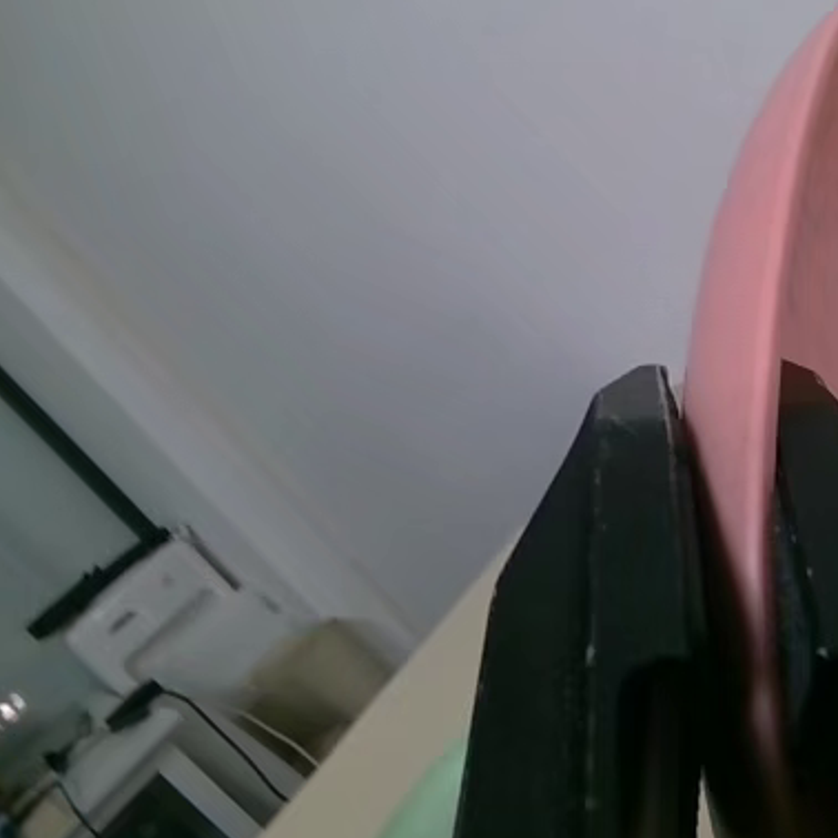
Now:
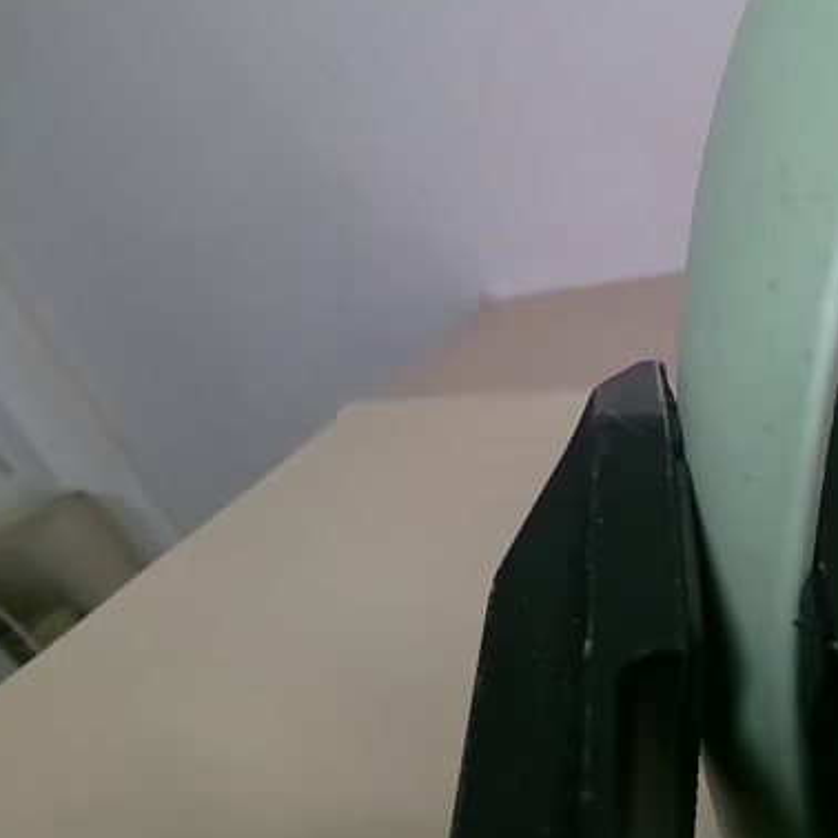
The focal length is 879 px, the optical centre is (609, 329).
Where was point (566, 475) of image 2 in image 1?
on the gripper
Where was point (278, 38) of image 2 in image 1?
[406, 213]
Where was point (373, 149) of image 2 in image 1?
[504, 289]
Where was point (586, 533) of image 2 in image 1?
on the gripper
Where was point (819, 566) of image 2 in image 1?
on the gripper
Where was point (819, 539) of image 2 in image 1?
on the gripper
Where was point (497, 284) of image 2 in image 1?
hidden
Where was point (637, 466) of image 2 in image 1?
on the gripper
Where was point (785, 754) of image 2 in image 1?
on the gripper
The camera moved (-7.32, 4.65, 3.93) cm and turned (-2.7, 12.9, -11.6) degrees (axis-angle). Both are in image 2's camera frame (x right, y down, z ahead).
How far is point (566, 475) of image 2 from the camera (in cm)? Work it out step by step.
In image 1: it moves with the camera, so can't triangulate
Depth by eye ≈ 7.0 cm
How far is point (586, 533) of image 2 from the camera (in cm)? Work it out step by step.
In image 1: it moves with the camera, so can't triangulate
Depth by eye ≈ 6.4 cm
